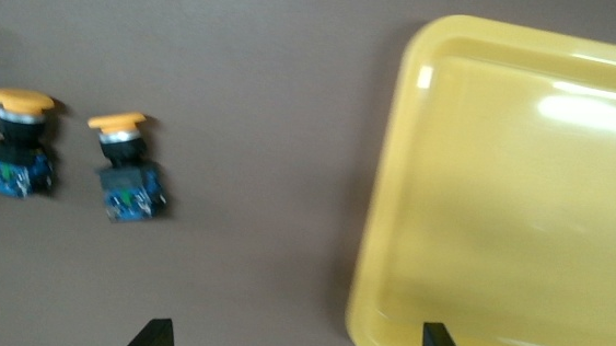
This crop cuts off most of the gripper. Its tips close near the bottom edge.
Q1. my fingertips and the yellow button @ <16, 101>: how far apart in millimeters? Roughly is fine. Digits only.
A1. 281

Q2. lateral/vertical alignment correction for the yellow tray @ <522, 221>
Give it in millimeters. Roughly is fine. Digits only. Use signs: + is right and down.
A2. (164, -5)

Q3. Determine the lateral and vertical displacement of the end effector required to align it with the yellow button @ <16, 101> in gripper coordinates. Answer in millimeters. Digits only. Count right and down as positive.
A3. (-214, -98)

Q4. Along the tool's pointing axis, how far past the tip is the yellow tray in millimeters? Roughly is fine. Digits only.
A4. 169

